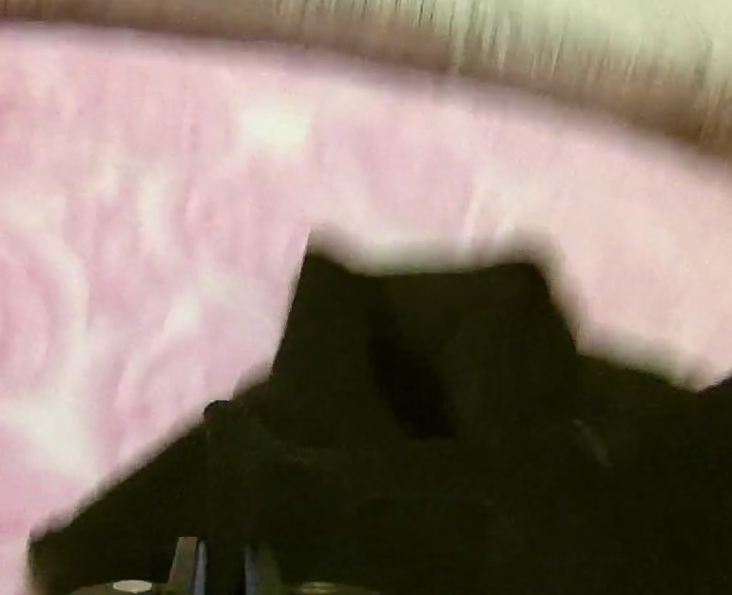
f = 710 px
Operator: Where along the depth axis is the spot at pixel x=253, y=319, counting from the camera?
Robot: 34.6 centimetres
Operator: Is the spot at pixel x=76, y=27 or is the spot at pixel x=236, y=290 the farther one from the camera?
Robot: the spot at pixel x=76, y=27
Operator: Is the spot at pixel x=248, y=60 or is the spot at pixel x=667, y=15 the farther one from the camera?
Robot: the spot at pixel x=667, y=15
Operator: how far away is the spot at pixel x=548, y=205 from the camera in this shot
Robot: 53.6 centimetres
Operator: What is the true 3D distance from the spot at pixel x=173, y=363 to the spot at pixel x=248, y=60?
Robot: 27.1 centimetres
